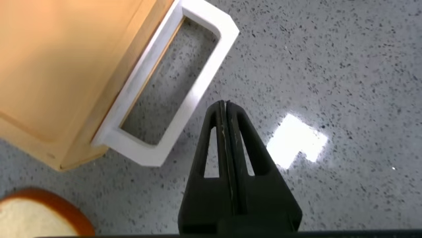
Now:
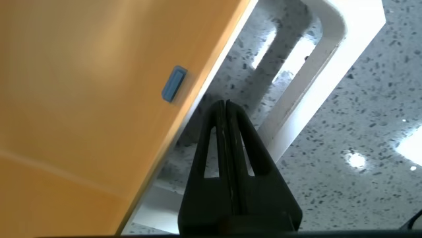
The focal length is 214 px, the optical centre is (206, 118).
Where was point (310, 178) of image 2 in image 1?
[337, 209]
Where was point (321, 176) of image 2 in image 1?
[345, 208]
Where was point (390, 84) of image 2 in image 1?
[376, 143]
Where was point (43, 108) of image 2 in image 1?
[176, 147]
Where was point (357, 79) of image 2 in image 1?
[354, 139]
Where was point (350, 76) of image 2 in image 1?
[350, 137]
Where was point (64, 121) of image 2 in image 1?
[185, 156]
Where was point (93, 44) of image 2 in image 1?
hidden
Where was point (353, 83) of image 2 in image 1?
[353, 142]
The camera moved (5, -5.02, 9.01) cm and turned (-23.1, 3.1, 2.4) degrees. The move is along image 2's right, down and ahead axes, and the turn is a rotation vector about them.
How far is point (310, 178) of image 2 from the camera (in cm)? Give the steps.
In image 1: (337, 209)
Lens distortion: small
With the camera's turn undone = (337, 209) rotated by (23.1, -3.1, -2.4) degrees = (314, 112)
Parallax in y = 112 - 178 = -66 px
Pixels from centre = 112 - 118 = -6 px
Depth = (focal length * move down - pixels from centre * move ahead) / parallax = (214 * (-5.02) - (-6) * 9.01) / (-66) = (-1074.28 - (-54.06)) / (-66) = -1020.22 / (-66) = 15.5 cm
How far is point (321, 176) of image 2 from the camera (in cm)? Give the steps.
In image 1: (345, 208)
Lens distortion: small
With the camera's turn undone = (345, 208) rotated by (23.1, -3.1, -2.4) degrees = (321, 111)
Parallax in y = 111 - 176 = -65 px
Pixels from centre = 111 - 118 = -7 px
Depth = (focal length * move down - pixels from centre * move ahead) / parallax = (214 * (-5.02) - (-7) * 9.01) / (-65) = (-1074.28 - (-63.07)) / (-65) = -1011.21 / (-65) = 15.6 cm
